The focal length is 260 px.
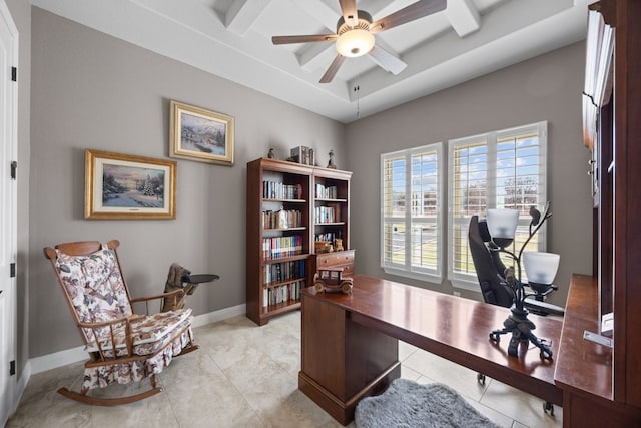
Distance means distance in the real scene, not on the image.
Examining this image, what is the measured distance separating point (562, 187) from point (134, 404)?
4035 mm

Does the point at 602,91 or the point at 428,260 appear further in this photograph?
the point at 428,260

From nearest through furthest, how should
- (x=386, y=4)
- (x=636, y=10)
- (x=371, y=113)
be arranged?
(x=636, y=10) → (x=386, y=4) → (x=371, y=113)

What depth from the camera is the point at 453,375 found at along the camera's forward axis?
6.61 ft

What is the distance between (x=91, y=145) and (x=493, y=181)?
4.08m

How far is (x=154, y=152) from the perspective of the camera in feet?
8.64

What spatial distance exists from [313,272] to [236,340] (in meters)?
1.22

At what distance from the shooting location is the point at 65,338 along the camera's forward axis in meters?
2.18

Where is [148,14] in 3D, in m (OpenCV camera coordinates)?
(-1.46, -1.70, 2.18)

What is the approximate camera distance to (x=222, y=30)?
252 cm

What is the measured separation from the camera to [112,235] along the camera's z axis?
7.89ft

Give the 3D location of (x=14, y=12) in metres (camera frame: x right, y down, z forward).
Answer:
(-2.00, -1.31, 1.67)

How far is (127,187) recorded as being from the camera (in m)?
2.46

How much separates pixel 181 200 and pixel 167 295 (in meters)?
1.05

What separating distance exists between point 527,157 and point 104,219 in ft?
13.9

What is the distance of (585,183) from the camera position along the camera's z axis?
7.93ft

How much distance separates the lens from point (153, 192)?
102 inches

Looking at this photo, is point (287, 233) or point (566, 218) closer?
point (566, 218)

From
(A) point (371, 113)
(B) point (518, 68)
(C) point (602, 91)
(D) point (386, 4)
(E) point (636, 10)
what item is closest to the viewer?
(E) point (636, 10)

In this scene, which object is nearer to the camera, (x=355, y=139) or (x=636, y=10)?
(x=636, y=10)

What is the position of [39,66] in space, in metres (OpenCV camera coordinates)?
(-2.27, -1.19, 2.07)

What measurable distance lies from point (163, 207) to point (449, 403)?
2959 millimetres

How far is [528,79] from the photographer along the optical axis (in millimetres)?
2701
